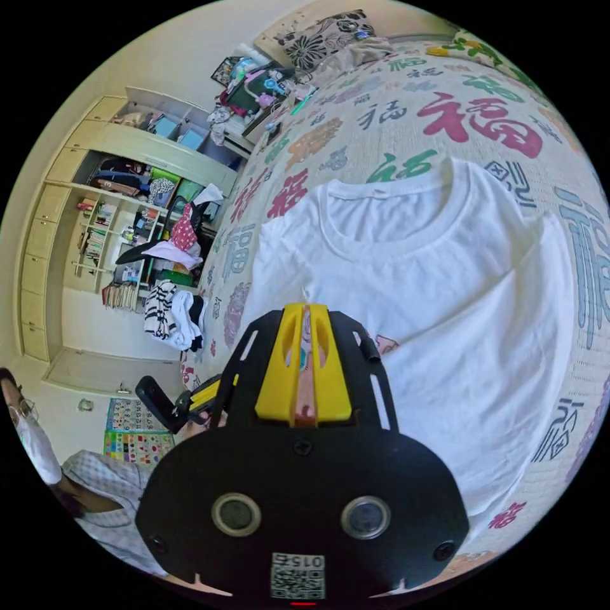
Relative to the camera, the point at (213, 301) sits at a depth of 19 inches.
The distance between the lens and the point at (164, 317) is 16 inches.
distance from the point at (336, 197) to the point at (380, 211) is roughly 3 inches
Relative to the camera, the point at (154, 347) sits at a depth of 76 inches.
Between the point at (336, 197) and the point at (442, 433), the one that lies farther from the camera is the point at (336, 197).
Seen from the camera, the point at (268, 371) lies at a depth of 3 inches.
